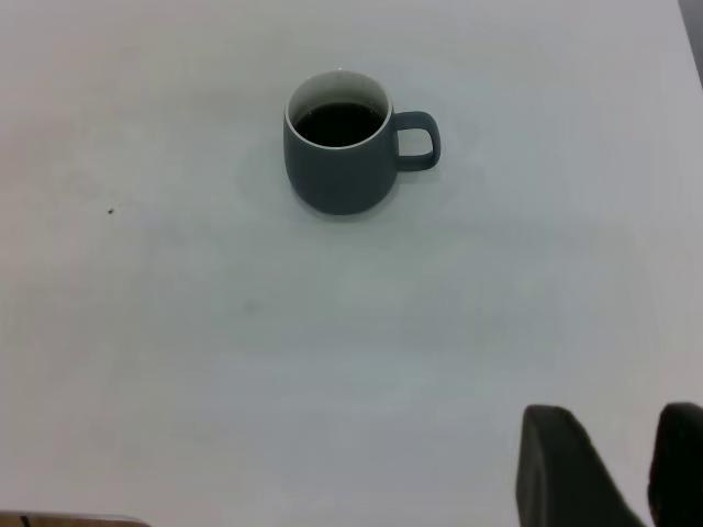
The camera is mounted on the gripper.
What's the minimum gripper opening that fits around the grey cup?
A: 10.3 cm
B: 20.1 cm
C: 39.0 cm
A
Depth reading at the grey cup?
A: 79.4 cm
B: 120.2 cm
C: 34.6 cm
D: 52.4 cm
D
